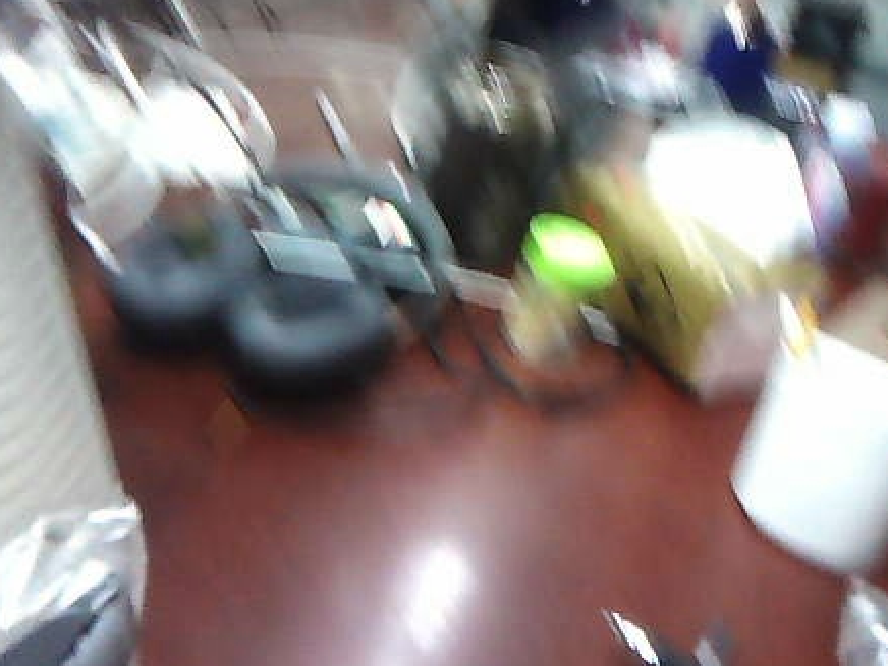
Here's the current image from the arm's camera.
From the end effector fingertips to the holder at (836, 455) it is 404 mm.
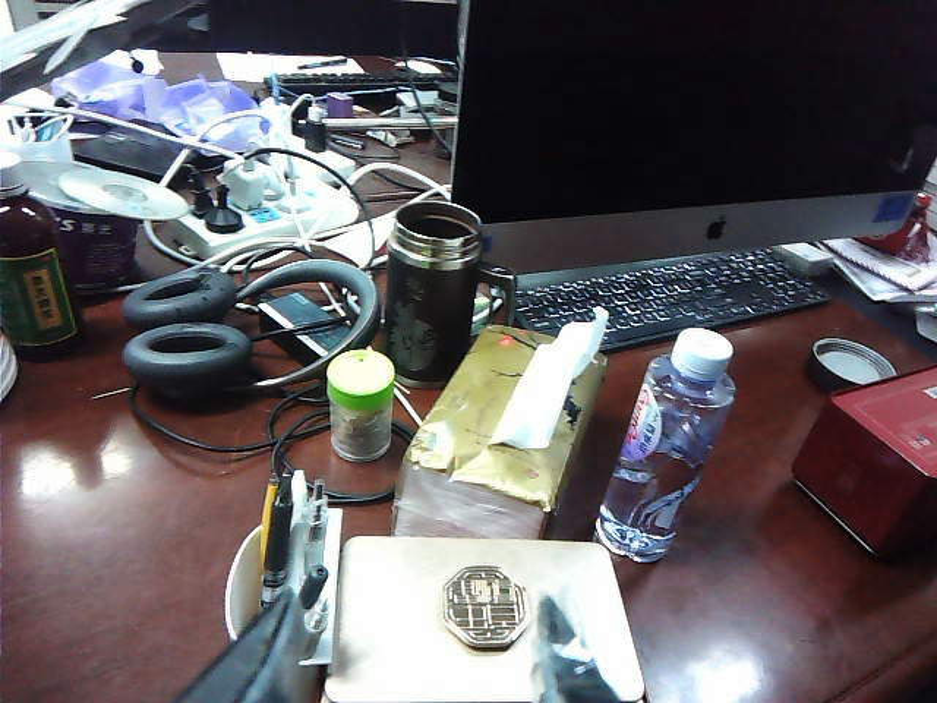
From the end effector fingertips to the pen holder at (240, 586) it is 267 mm.
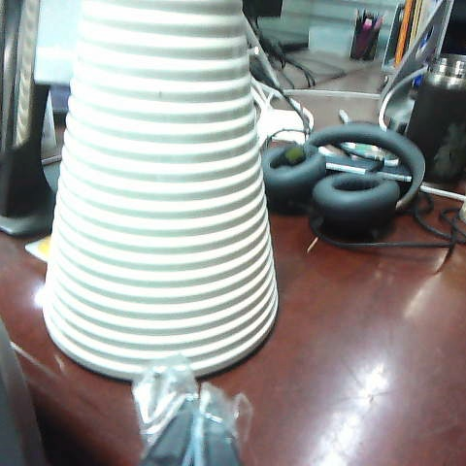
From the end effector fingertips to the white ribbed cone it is 157 mm.
